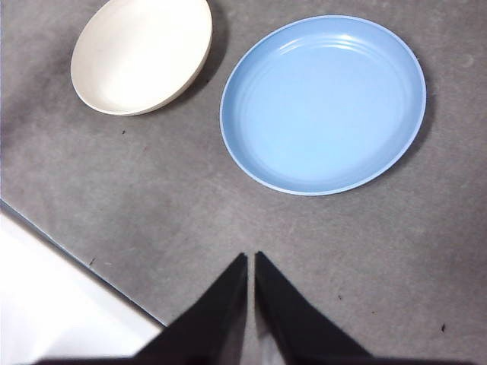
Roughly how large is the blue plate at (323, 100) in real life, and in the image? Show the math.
Real span ≈ 19.7 cm
Opposite edges: (221, 105), (424, 105)
Apparent span = 424 - 221 = 203 px
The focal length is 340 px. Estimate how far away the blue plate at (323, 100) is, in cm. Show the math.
Depth = focal length * real span / apparent span = 340 * 19.7 / 203 = 33.0 cm
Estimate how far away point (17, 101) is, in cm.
50.2
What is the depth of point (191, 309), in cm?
8.4
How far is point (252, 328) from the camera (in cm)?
31.3
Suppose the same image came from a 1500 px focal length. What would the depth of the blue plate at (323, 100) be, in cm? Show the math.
Depth = focal length * real span / apparent span = 1500 * 19.7 / 203 = 145.6 cm
